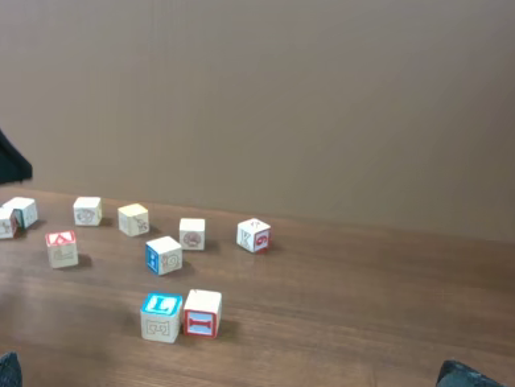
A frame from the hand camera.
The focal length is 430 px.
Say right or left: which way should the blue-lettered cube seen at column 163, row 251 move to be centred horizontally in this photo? Right
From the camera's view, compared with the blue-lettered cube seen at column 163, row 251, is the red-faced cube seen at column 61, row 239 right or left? Left
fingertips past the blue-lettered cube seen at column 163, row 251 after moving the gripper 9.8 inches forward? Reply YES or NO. NO
